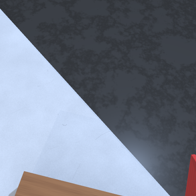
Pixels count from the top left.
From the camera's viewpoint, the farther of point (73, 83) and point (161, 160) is point (73, 83).
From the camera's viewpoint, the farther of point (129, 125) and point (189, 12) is point (189, 12).
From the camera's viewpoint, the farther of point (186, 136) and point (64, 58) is point (64, 58).
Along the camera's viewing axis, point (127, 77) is 1.26m out.
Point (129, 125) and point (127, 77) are 0.28m apart.
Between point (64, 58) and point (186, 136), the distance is 0.75m.
